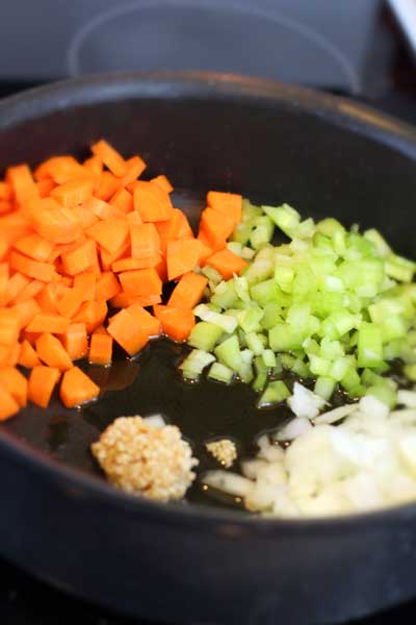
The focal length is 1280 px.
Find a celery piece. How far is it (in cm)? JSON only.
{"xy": [369, 346], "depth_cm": 40.6}
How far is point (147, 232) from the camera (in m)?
0.41
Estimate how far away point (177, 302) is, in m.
0.41
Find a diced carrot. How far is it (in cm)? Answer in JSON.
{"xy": [54, 221], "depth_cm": 39.0}
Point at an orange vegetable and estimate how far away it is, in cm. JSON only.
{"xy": [127, 332], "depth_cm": 39.9}
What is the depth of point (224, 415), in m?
0.39
